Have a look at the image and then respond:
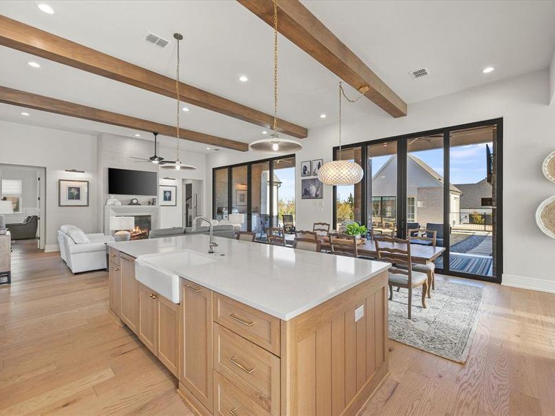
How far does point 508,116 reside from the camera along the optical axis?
386 cm

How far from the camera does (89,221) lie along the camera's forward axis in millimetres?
7845

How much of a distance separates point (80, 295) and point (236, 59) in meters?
3.87

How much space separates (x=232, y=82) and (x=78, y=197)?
6.25m

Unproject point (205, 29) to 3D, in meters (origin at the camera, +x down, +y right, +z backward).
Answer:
(-1.97, -0.79, -2.90)

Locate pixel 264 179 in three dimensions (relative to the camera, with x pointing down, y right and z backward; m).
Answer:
(-0.92, -0.39, -8.34)

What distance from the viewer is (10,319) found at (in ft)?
9.79

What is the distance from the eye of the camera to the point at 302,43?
9.01ft

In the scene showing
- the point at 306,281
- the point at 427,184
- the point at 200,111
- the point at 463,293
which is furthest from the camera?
the point at 200,111

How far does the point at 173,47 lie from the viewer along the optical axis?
10.7ft

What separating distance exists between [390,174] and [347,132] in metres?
1.43

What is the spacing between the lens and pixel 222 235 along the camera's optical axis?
5.69 meters

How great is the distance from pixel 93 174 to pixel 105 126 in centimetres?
182

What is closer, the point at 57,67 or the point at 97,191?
the point at 57,67

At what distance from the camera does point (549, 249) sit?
11.6 feet

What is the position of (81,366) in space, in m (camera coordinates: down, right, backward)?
(1.26, -1.55, -2.13)

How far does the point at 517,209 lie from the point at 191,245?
4.68 metres

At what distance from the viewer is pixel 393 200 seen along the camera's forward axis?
17.1ft

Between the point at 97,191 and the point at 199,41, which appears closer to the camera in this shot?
the point at 199,41

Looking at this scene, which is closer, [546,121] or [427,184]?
[546,121]

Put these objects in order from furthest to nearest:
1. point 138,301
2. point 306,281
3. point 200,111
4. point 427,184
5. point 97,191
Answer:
point 97,191 → point 200,111 → point 427,184 → point 138,301 → point 306,281

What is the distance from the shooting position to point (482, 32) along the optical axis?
2841 millimetres

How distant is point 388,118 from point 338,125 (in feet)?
3.95
